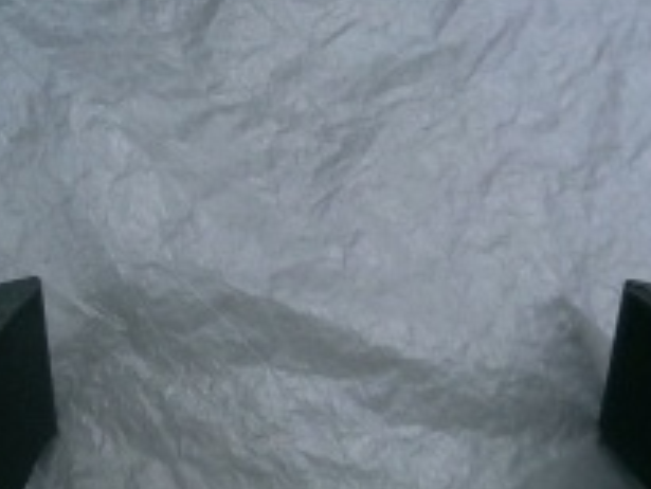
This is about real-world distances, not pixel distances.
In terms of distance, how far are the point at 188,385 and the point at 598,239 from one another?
85mm

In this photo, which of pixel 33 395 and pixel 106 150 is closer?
pixel 33 395

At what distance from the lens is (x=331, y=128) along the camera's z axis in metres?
0.144

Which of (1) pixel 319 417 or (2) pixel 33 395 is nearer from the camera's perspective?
(2) pixel 33 395

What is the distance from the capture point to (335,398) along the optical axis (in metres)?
0.126

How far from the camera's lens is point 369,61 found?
0.489ft

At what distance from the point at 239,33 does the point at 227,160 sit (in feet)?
0.094

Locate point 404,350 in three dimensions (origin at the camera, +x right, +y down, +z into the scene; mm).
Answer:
(14, 20, 128)

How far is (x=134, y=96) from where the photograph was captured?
0.468ft

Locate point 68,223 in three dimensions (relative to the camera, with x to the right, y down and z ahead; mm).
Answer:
(-51, -4, 133)

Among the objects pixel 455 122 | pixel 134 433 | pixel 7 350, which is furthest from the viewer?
pixel 455 122

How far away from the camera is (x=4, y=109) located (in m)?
0.140

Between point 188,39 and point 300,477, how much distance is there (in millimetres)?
93

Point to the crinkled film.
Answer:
(293,217)

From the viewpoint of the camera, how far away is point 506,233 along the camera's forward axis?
0.140m

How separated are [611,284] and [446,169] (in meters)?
0.039

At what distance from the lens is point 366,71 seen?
0.148 meters

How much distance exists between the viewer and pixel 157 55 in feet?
0.480
